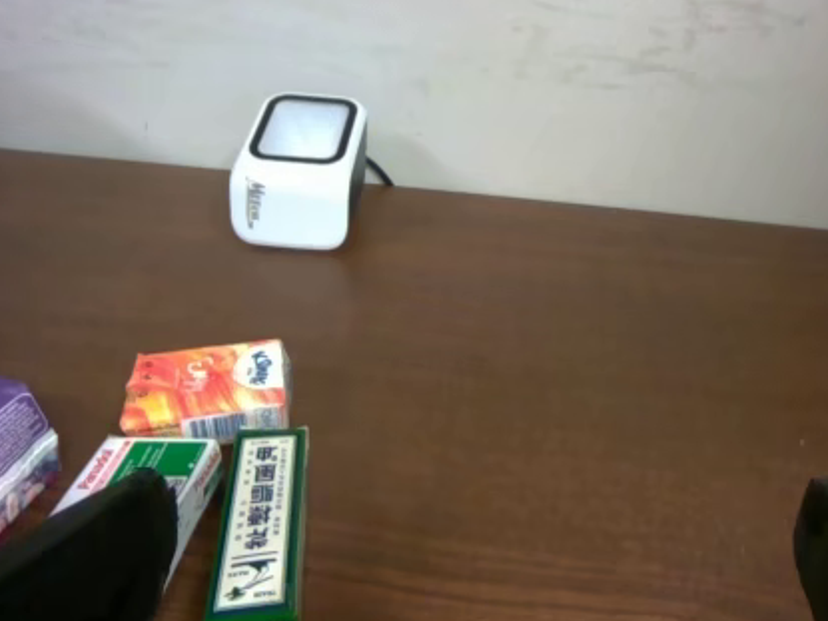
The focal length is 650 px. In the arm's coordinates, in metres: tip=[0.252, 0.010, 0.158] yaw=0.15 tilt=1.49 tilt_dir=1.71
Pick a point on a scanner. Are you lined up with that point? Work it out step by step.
Scanner: at (298, 172)
Going straight down, the gripper lands: below the image
Error right in the image ≈ -0.131 m
Error up in the image ≈ 0.390 m
Image right, in the arm's axes = (cos(yaw), sin(yaw)) = (cos(0.15), sin(0.15)) = (0.989, 0.149)
Image up, in the arm's axes = (-sin(yaw), cos(yaw)) = (-0.149, 0.989)
Move = error right × image right + error up × image up = -0.131 × (0.989, 0.149) + 0.390 × (-0.149, 0.989) = (-0.188, 0.366) m
Goal = tip + move = (0.252, 0.010) + (-0.188, 0.366) = (0.064, 0.376) m
Distance to move = √((-0.188)² + 0.366²) = 0.411 m
Lined up (within 0.02 m)? 0.411 ≥ 0.02, so no
